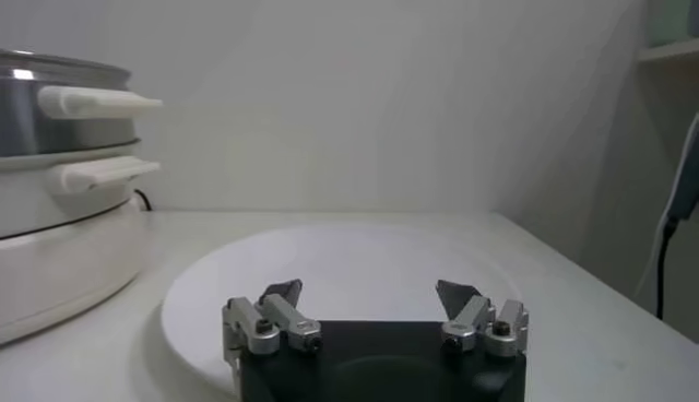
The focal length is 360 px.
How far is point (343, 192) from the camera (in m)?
0.675
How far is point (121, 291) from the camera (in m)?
0.376
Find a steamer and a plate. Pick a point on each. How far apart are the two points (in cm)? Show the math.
Steamer: at (54, 110), depth ≈ 27.1 cm
Plate: at (350, 262), depth ≈ 43.7 cm
Offset in the image plane ≈ 26.6 cm
Depth offset = 43.7 − 27.1 = 16.6 cm
Distance = √(offset in the image plane² + depth offset²) = √(26.6² + 16.6²) = 31.4 cm
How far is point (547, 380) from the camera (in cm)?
26.0
